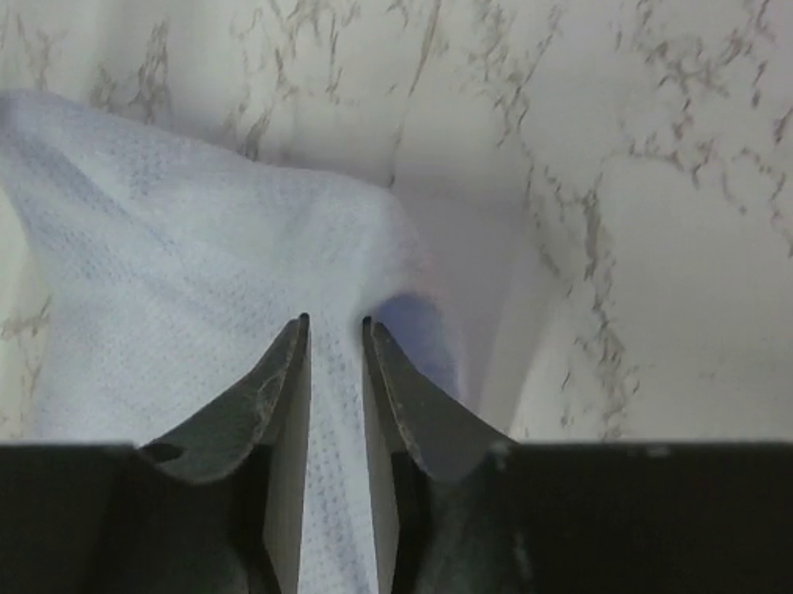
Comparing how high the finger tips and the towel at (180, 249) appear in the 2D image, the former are lower.
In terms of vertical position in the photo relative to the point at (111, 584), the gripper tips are further up.
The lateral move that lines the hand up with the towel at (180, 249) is 6.9 centimeters to the left.
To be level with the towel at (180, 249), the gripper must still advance 9.5 centimeters.
